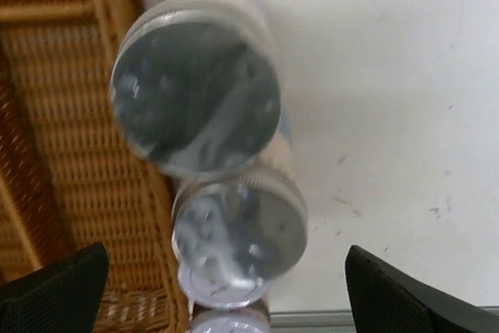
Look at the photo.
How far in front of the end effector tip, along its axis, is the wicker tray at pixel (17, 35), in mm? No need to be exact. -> 161 mm in the pointing direction.
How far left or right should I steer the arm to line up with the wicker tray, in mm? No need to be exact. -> I'd say 136 mm left.
